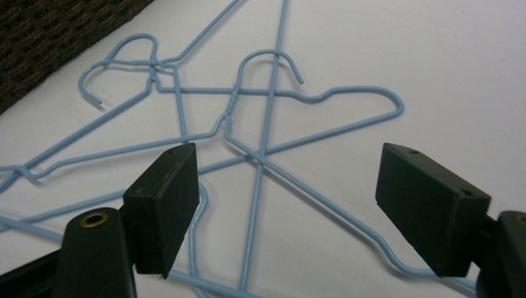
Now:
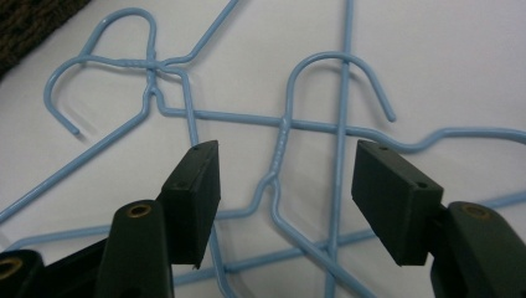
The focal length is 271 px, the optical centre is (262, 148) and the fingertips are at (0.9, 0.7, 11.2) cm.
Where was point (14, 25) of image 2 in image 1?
[61, 42]
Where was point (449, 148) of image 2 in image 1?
[338, 99]
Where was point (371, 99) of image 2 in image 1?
[291, 75]
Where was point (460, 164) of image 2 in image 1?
[343, 107]
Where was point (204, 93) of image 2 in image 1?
[187, 79]
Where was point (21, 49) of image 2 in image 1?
[63, 58]
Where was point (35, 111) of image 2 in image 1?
[70, 95]
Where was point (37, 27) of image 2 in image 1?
[76, 45]
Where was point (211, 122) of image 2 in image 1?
[191, 94]
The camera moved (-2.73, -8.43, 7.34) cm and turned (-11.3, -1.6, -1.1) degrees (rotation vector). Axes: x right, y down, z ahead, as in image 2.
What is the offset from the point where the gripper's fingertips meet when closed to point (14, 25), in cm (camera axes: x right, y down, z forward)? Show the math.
Same point in image 1: (61, 42)
Lens distortion: small
With the camera's turn undone = (61, 42) rotated by (11.3, 1.6, 1.1) degrees = (55, -27)
Disparity in y = -27 - 25 = -52 px
Pixels from centre = -27 - 148 = -175 px
Depth = (focal length * move down - pixels from centre * move ahead) / disparity = (271 * (-8.43) - (-175) * 7.34) / (-52) = (-2284.53 - (-1284.5)) / (-52) = -1000.03 / (-52) = 19.2 cm
Right of the camera ≈ -17.7 cm
Down from the camera ≈ -8.8 cm
From the fingertips = (right, down, depth) - fingertips = (-17.7, -8.8, 19.2) - (0.9, 0.7, 11.2) = (-18.6, -9.5, 8.0) cm
Would the fingertips close on that exact spot? no
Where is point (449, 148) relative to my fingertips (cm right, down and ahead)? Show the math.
Same point in image 1: (338, 99)
Lens distortion: small
With the camera's turn undone = (338, 99) rotated by (11.3, 1.6, 1.1) degrees = (352, 42)
Disparity in y = 42 - 148 = -106 px
Pixels from centre = 42 - 148 = -106 px
Depth = (focal length * move down - pixels from centre * move ahead) / disparity = (271 * (-8.43) - (-106) * 7.34) / (-106) = (-2284.53 - (-778.04)) / (-106) = -1506.49 / (-106) = 14.2 cm
Right of the camera = (x - centre x) * depth / focal length = (449 - 262) * 14.2 / 271 = 9.8 cm
Down from the camera = (y - centre y) * depth / focal length = (148 - 148) * 14.2 / 271 = 0.0 cm
From the fingertips = (right, down, depth) - fingertips = (9.8, 0.0, 14.2) - (0.9, 0.7, 11.2) = (8.9, -0.7, 3.0) cm
Would the fingertips close on that exact spot? no
